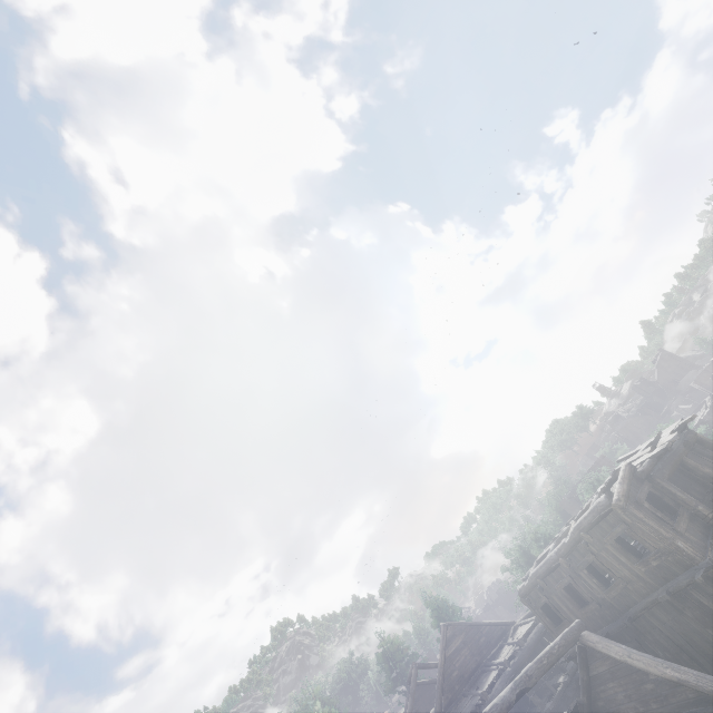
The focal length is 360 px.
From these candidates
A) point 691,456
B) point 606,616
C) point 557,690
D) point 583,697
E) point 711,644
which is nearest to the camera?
point 711,644

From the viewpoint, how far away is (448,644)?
2406 centimetres

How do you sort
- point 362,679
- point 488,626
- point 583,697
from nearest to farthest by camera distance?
point 583,697
point 488,626
point 362,679

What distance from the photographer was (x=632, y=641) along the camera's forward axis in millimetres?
13914

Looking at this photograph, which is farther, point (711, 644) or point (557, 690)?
point (557, 690)

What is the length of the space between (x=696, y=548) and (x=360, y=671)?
3699 inches

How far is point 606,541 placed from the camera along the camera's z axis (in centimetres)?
1352

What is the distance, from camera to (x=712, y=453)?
1817 cm

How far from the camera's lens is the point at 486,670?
22.4 m

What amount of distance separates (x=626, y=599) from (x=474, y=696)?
1318cm

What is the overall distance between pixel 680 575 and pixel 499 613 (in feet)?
206

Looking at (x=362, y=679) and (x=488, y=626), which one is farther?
(x=362, y=679)

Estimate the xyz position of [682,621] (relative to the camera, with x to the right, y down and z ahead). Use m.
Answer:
(11.17, 9.07, 12.22)

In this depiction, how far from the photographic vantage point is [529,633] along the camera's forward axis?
23359mm

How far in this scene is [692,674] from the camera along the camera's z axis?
977 cm

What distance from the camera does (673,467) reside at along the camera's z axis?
14.1 metres

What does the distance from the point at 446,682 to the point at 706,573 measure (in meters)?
18.7

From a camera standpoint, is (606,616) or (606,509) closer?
(606,509)

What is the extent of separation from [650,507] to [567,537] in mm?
3719

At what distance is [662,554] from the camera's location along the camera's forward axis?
12070 mm

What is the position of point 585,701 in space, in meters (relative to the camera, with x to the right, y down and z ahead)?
(8.47, 12.76, 13.20)

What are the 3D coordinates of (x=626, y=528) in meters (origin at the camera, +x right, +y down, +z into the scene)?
(9.67, 6.16, 12.77)

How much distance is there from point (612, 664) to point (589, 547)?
11.9 ft
